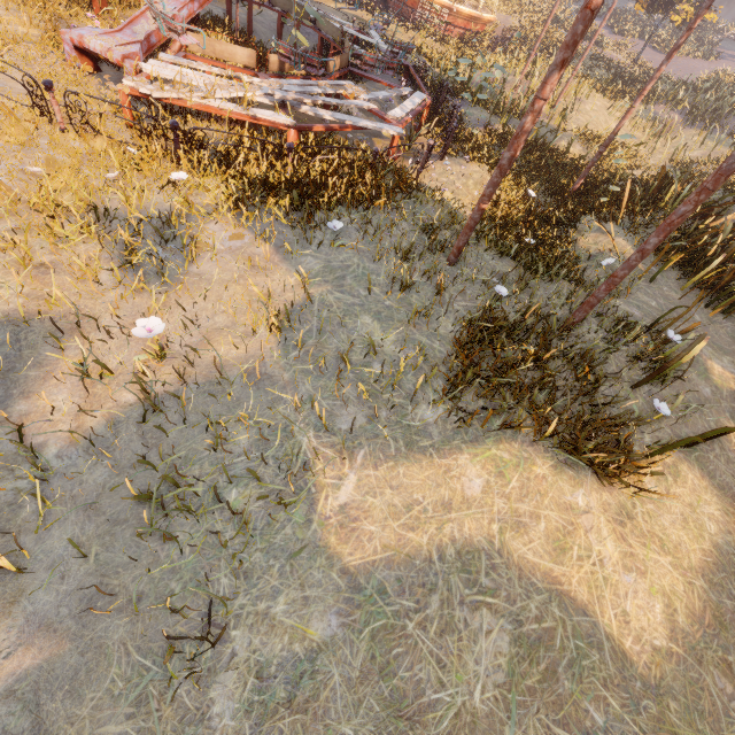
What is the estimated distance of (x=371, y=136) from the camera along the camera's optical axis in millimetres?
11555

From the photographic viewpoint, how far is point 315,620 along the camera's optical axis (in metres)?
2.98

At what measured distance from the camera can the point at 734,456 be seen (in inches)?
209

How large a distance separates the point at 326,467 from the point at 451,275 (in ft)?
12.7

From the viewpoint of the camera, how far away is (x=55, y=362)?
4.05 meters

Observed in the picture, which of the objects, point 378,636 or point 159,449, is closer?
point 378,636

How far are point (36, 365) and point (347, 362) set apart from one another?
336 cm

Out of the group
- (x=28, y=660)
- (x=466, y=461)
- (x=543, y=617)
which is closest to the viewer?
(x=28, y=660)

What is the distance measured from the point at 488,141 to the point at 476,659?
14.9 m

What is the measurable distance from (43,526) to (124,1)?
14564 millimetres

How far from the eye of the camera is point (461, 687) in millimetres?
2896

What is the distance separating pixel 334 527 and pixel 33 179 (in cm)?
710

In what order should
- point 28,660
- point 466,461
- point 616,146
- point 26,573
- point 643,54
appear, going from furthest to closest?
1. point 643,54
2. point 616,146
3. point 466,461
4. point 26,573
5. point 28,660

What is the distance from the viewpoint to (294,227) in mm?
6059

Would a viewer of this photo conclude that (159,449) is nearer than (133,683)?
No

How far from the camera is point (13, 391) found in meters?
3.77

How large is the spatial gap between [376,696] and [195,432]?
9.19 ft

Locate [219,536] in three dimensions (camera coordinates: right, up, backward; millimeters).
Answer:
(-1253, -1439, -3121)

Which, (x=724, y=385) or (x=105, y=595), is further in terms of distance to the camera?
(x=724, y=385)

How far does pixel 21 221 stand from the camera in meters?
4.67

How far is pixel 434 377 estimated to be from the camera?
466cm

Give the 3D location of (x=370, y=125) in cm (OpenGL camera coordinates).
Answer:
(7, 570, -867)

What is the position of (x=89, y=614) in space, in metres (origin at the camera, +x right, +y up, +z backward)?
(-2.12, -1.88, -2.79)
